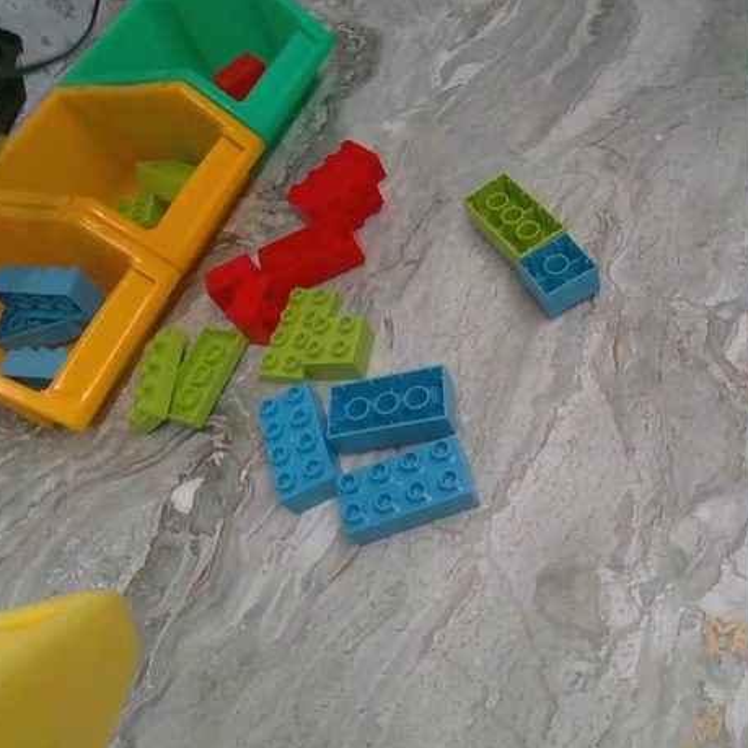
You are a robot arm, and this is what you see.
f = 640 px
Which answer, left or right, is the mistaken side of the gripper where the red lego seen at (321, 250) sits in the camera view?
right
Which of the lime green brick seen at (162, 356) or the red lego seen at (321, 250) does not have the other one to its right, from the camera's view?
the red lego
Suppose a hand passes sideways just in front of the lens, blocking the light blue brick seen at (419, 486) earlier than the lime green brick seen at (162, 356). From which side, left or right, did it enter?
right
